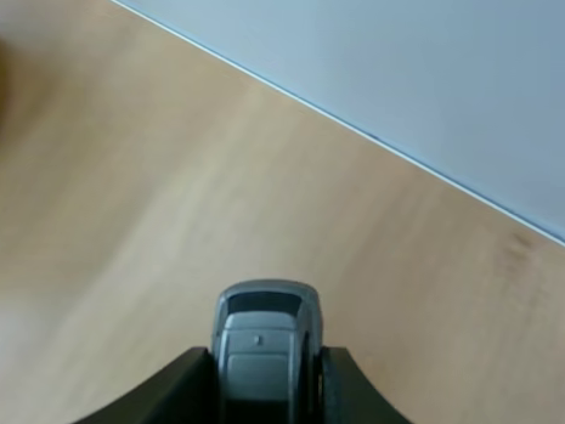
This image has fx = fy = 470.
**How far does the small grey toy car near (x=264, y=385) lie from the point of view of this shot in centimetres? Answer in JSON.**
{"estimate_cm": 10.0}

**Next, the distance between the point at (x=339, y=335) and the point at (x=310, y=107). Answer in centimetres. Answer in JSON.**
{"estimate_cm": 9.8}

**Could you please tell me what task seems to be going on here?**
The gripper seems to be holding or moving a grey object that looks like a toy car.

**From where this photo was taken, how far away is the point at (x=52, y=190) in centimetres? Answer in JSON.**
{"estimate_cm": 22.1}

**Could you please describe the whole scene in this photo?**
A grey object that looks like a small toy car sits between two dark gripper fingers at the bottom of the view. Behind it is a light brown, wood-grained surface, with a plain pale grey-blue area across the upper right. The background is somewhat blurry, and there is a dark patch at the left edge.

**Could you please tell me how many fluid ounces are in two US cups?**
Two US cups equal 16 US fluid ounces.

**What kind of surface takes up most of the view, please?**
A light brown, wood-grained surface

